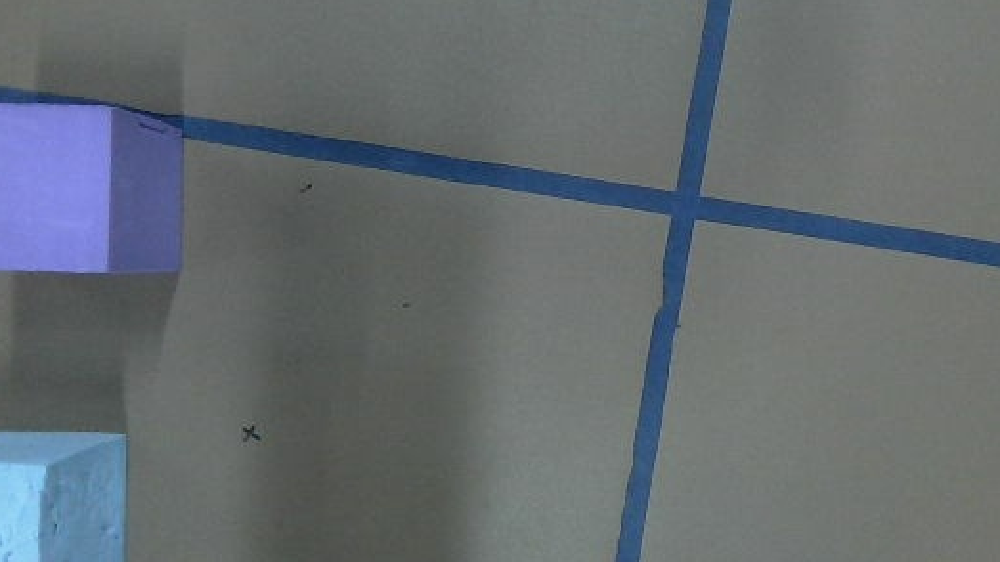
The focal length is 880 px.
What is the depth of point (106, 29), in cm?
37.1
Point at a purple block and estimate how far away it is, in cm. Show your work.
Location: (67, 188)
Edge pixels: (64, 106), (64, 270)
Apparent size = 270 − 106 = 164 px
True size ≈ 5.8 cm
Depth = focal length × true size ÷ apparent size = 880 × 5.8 ÷ 164 = 31.1 cm
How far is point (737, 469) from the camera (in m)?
0.373
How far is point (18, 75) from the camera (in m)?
0.371
